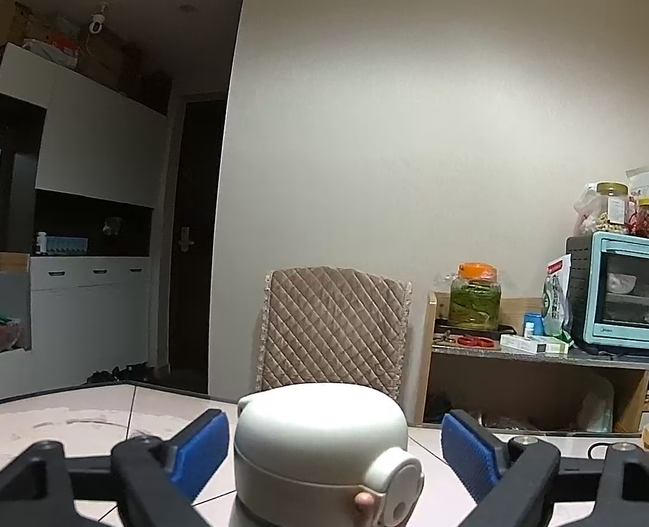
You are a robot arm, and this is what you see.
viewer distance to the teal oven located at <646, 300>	1.01 meters
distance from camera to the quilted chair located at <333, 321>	1.31 meters
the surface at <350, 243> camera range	1.45 meters
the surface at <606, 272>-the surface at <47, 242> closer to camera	the surface at <606, 272>
